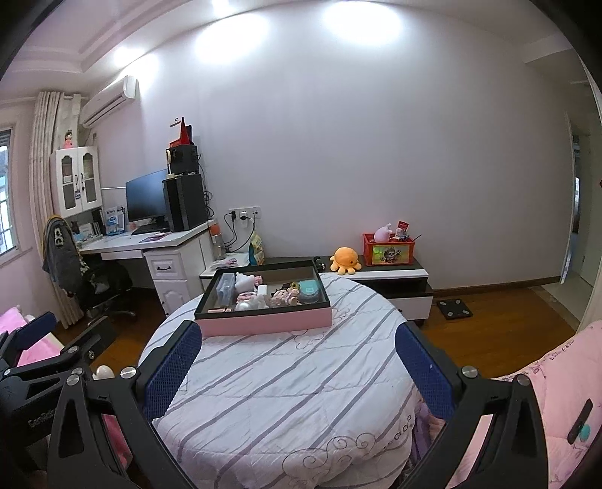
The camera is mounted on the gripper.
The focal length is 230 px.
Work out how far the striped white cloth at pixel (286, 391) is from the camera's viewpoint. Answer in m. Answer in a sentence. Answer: Along the camera's viewing axis, the striped white cloth at pixel (286, 391) is 0.31 m out.
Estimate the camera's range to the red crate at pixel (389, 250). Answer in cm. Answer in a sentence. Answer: From the viewpoint of this photo, the red crate at pixel (389, 250) is 143 cm away.
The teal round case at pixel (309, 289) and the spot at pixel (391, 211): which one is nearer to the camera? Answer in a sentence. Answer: Out of the teal round case at pixel (309, 289) and the spot at pixel (391, 211), closest to the camera is the teal round case at pixel (309, 289).
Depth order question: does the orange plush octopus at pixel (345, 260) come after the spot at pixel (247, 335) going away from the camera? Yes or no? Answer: yes
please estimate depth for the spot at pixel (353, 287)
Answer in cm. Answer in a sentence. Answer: The camera sees the spot at pixel (353, 287) at a depth of 60 cm.
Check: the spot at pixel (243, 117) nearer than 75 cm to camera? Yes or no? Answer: no
